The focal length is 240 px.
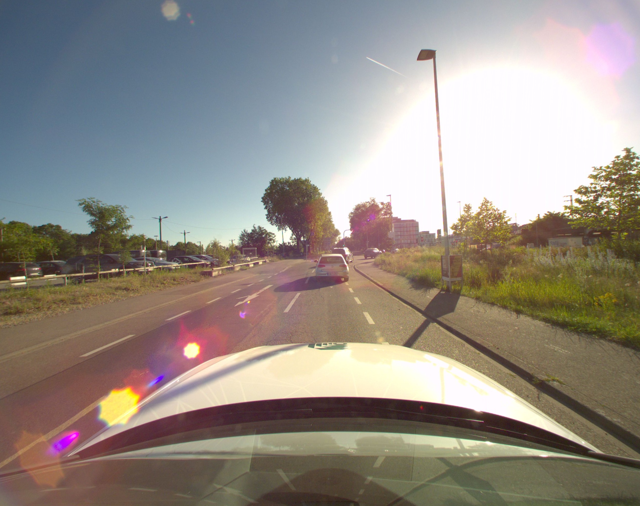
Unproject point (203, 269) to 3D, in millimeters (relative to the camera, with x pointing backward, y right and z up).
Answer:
(-18491, -9334, -1371)

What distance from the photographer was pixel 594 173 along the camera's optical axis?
12.0 meters

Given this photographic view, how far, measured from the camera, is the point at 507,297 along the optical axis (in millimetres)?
6286

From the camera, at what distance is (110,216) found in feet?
38.7

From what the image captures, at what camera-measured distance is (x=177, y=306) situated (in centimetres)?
786

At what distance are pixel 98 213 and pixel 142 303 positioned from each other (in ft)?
19.9

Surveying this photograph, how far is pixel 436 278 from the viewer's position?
32.6ft

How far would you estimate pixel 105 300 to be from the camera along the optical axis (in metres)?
8.83

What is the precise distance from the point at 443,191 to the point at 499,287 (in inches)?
147

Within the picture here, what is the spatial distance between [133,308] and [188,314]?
108 inches

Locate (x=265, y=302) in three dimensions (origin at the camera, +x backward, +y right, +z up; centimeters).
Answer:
(-759, -189, -159)

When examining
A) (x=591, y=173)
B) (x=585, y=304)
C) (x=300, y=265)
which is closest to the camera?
(x=585, y=304)

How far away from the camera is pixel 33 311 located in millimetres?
7044

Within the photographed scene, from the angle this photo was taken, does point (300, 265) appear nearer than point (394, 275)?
No

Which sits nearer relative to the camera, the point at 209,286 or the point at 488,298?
the point at 488,298

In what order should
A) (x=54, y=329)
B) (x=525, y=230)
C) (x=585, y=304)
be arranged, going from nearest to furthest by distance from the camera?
(x=585, y=304) → (x=54, y=329) → (x=525, y=230)

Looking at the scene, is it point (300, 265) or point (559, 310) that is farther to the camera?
point (300, 265)

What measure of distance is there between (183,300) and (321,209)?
192ft

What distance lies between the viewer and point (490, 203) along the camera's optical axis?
21.4m

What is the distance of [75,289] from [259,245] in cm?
3769

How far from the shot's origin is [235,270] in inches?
835

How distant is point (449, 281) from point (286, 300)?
640 centimetres

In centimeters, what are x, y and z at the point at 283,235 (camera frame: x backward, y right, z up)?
(-5001, -865, 333)
